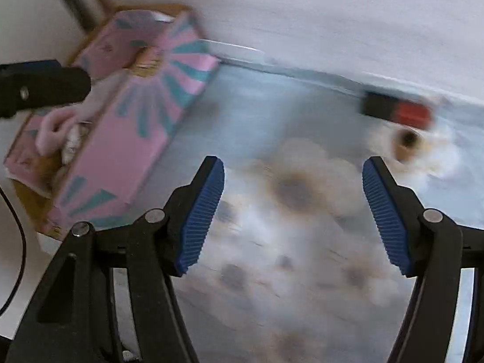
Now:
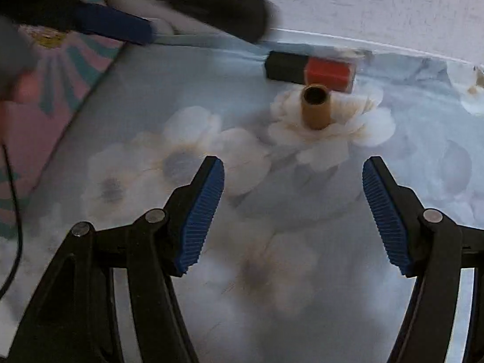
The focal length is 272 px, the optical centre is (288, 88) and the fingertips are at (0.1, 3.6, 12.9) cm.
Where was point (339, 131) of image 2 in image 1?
[420, 165]
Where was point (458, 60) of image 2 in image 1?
out of view
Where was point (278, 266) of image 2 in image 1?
[375, 271]
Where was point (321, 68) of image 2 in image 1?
[407, 109]
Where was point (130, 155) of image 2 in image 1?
[240, 180]
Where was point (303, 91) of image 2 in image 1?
[394, 128]
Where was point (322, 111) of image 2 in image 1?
[409, 147]
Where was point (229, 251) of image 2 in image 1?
[337, 261]
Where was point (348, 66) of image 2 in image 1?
[428, 109]
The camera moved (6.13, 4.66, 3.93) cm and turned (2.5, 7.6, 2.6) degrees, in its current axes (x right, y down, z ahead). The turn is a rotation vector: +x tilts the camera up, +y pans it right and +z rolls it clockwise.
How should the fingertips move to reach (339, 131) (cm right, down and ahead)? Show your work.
In image 1: (420, 165)
Lens distortion: too large to triangulate
Estimated depth ~ 20.6 cm
Right of the camera ~ 4.0 cm
Down from the camera ~ 3.4 cm
From the fingertips = (right, down, depth) - fingertips = (4.0, 3.4, 20.6) - (0.1, 3.6, 12.9) = (3.9, -0.2, 7.7) cm
Is that point where the fingertips would close? no
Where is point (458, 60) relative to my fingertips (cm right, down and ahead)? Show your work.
In image 1: out of view, so can't triangulate
Estimated depth ~ 19.9 cm
Right of the camera ~ 14.7 cm
Down from the camera ~ -2.4 cm
From the fingertips = (right, down, depth) - fingertips = (14.7, -2.4, 19.9) - (0.1, 3.6, 12.9) = (14.6, -6.0, 7.0) cm
Is that point where the fingertips would close? no
